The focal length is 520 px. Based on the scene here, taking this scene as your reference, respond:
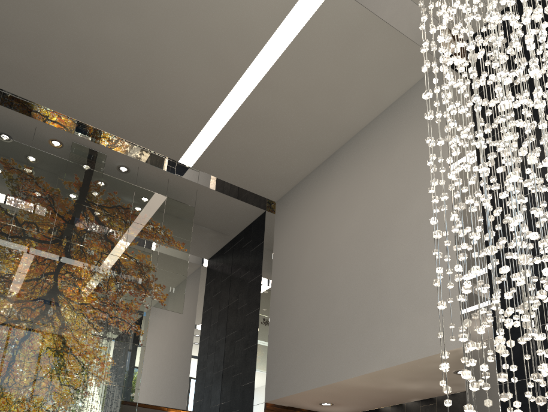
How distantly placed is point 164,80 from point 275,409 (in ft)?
13.9

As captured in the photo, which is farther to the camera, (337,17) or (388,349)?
(337,17)

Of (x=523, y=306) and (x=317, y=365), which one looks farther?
(x=317, y=365)

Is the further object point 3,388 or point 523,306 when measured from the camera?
point 3,388

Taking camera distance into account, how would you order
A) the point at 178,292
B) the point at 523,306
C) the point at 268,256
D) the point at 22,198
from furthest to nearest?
1. the point at 268,256
2. the point at 178,292
3. the point at 22,198
4. the point at 523,306

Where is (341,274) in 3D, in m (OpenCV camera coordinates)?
(0.79, 0.79, 6.08)

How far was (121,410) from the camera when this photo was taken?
591 cm

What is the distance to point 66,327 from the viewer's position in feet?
19.9

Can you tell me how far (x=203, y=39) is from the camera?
19.3 ft

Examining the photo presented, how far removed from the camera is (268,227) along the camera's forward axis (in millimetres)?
8165

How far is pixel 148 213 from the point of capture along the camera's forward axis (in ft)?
24.3

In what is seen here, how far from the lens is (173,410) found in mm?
7314

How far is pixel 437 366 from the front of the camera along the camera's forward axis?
4728mm

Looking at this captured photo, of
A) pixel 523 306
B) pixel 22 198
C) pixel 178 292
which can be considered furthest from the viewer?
pixel 178 292

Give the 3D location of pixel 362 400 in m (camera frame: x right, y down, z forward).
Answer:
(1.12, 2.40, 6.14)

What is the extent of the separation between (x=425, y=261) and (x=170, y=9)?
3.46 metres

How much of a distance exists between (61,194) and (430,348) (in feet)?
16.2

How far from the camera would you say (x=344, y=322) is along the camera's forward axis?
568cm

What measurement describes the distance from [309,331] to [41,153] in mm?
4099

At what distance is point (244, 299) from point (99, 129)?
10.3ft

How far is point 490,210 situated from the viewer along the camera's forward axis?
3350 mm

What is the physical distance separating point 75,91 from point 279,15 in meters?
2.62

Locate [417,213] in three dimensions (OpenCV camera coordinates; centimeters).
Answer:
(145, 8, 533)
